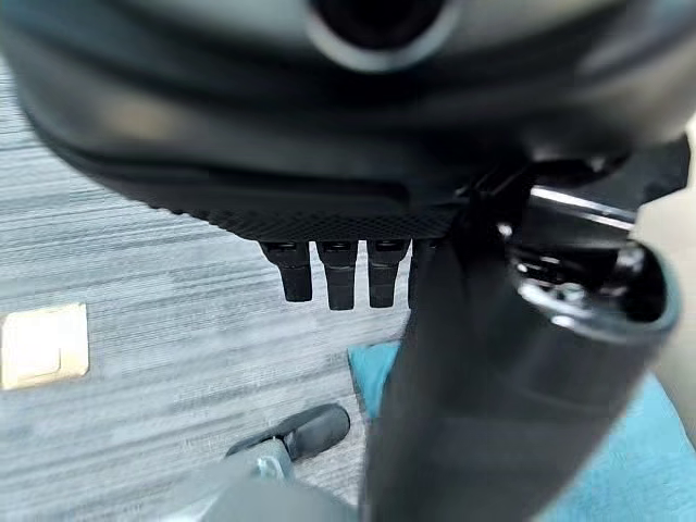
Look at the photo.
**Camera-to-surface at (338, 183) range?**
6 cm

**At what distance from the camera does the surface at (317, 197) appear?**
7 cm

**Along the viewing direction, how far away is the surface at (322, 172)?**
6 cm

